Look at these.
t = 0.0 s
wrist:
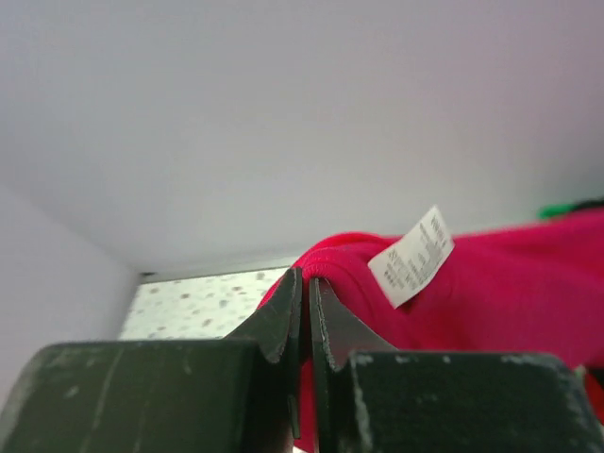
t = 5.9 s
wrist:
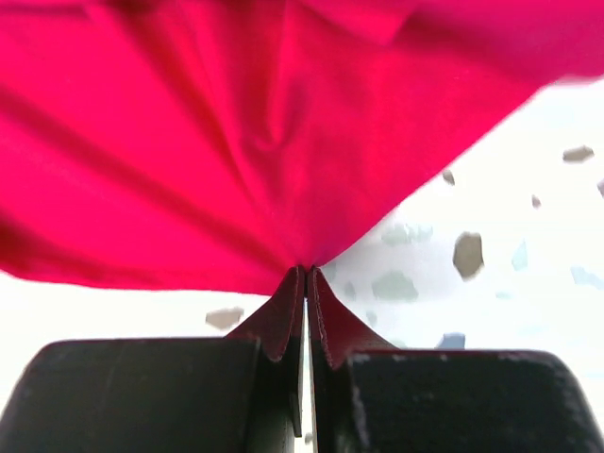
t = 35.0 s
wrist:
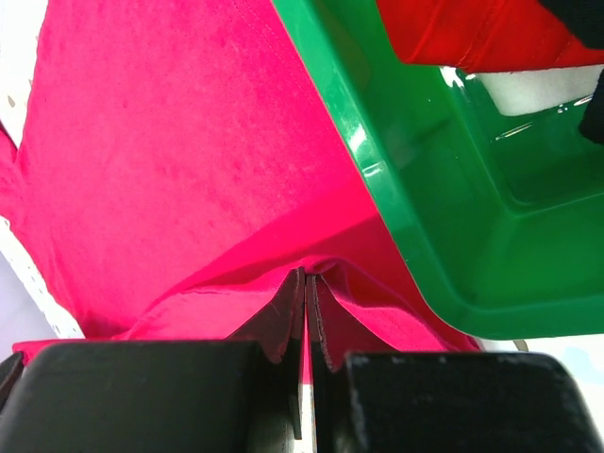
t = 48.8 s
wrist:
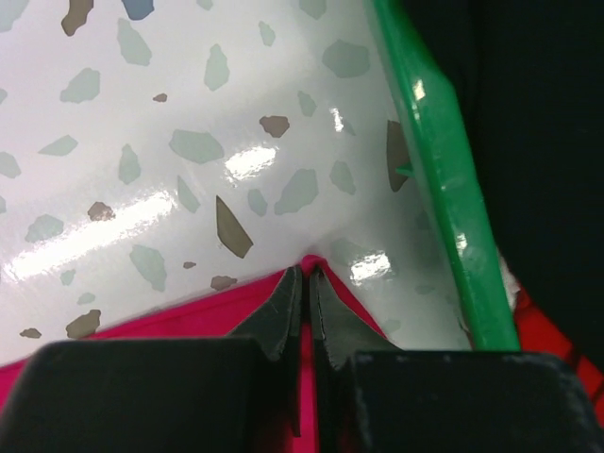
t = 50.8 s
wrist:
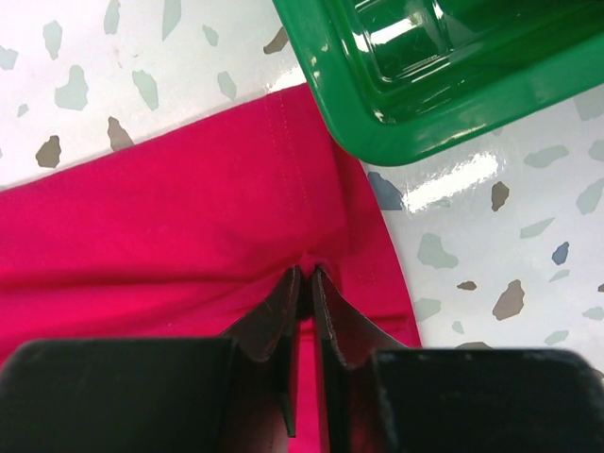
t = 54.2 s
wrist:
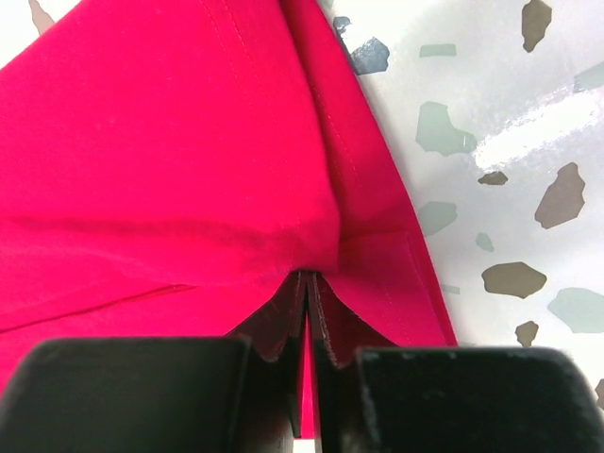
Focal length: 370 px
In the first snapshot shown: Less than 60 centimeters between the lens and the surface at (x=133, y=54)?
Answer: yep
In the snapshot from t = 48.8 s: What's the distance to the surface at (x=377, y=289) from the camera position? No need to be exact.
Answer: roughly 16 centimeters
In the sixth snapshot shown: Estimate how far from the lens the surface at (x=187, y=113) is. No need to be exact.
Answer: roughly 14 centimeters
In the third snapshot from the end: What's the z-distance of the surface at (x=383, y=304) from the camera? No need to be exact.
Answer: roughly 16 centimeters
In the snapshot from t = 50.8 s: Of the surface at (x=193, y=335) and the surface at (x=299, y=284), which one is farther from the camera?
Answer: the surface at (x=193, y=335)
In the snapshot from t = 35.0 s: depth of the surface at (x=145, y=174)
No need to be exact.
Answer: roughly 30 centimeters
